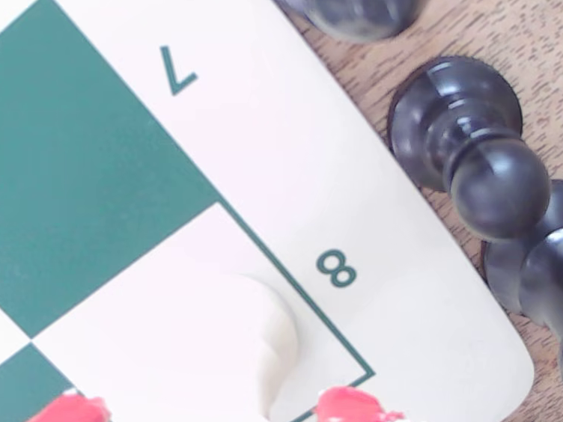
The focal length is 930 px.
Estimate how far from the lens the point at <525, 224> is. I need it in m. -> about 0.100m
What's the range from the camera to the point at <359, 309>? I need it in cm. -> about 13.4cm
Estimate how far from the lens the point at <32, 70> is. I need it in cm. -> about 11.8cm
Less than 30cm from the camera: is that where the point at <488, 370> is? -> yes
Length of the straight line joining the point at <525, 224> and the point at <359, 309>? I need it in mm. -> about 40mm
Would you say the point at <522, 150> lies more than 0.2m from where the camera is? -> no
